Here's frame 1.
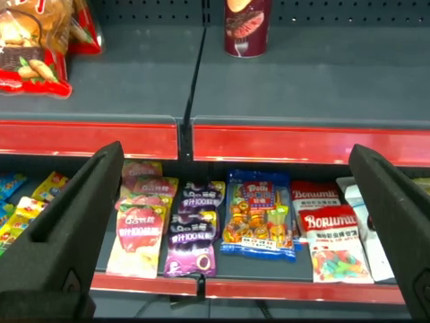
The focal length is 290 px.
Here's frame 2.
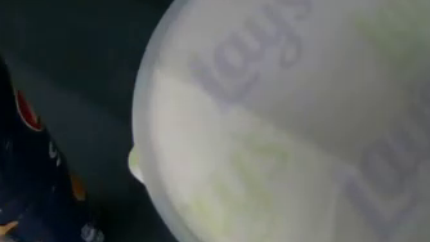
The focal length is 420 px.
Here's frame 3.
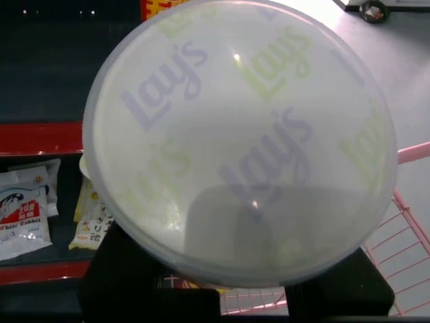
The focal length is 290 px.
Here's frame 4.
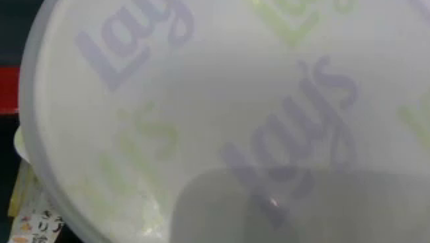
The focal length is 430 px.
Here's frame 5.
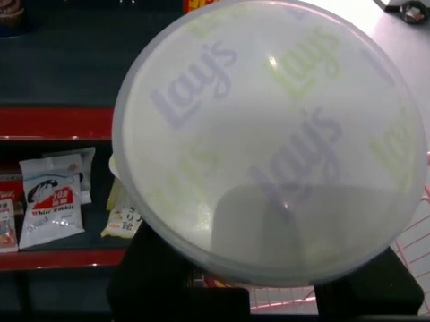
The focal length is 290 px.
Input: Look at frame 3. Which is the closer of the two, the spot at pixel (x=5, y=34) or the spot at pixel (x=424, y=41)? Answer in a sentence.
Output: It looks like the spot at pixel (x=5, y=34) is nearer.
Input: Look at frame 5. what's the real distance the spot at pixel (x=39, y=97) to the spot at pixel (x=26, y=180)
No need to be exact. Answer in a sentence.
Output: My estimate is 44 centimetres.
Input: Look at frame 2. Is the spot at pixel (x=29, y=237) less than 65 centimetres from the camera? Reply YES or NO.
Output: YES
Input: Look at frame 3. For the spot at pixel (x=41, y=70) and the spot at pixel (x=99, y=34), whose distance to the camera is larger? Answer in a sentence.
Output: The spot at pixel (x=99, y=34) is further away.
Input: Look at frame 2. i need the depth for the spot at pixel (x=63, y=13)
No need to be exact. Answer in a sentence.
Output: The camera is 53 centimetres from the spot at pixel (x=63, y=13).
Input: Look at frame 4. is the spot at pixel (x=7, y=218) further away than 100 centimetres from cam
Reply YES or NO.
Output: NO
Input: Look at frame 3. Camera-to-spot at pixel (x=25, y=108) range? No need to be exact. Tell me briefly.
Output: Roughly 33 centimetres from the viewpoint.
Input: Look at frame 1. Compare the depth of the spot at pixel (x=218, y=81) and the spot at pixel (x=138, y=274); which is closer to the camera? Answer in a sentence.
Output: I'd say the spot at pixel (x=218, y=81).
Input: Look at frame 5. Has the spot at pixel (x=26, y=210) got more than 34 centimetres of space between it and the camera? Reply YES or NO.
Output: YES
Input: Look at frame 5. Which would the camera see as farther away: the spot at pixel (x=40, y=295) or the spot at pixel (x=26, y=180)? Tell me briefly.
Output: The spot at pixel (x=40, y=295), I'd say.
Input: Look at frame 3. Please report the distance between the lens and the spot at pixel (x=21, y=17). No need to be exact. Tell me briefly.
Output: Close to 49 centimetres.
